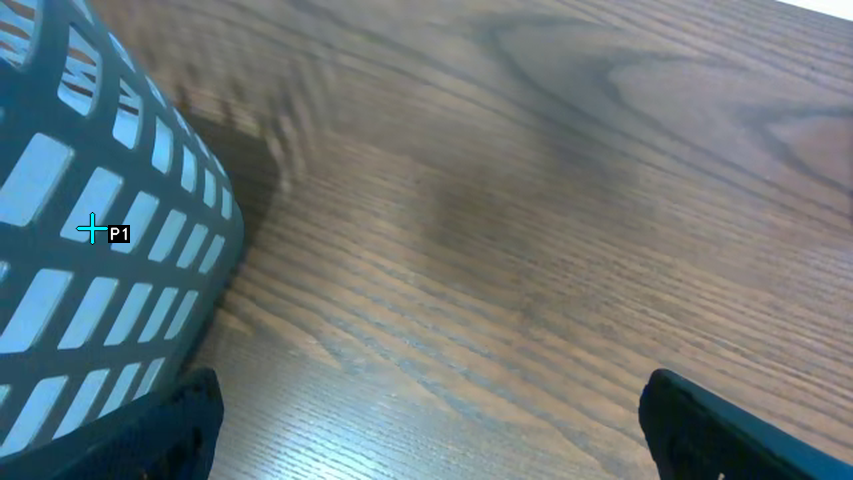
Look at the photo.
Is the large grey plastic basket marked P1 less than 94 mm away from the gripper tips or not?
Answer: no
